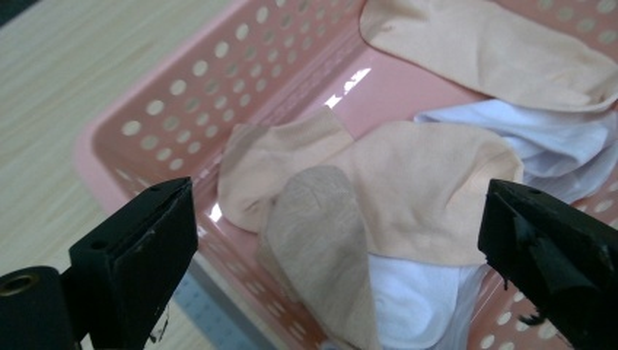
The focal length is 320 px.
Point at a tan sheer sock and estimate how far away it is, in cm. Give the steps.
Position in the image: (321, 241)
Opposite edges: (302, 173), (322, 327)
Apparent span = sqrt((322 - 302)^2 + (327 - 173)^2) = 155 px
Physical span: about 6.9 cm
Depth = focal length * physical span / apparent span = 320 * 6.9 / 155 = 14.2 cm
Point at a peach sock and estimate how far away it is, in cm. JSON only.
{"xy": [430, 181], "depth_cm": 17.5}
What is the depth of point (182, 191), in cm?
8.6
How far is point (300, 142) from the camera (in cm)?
21.0
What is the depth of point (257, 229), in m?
0.197
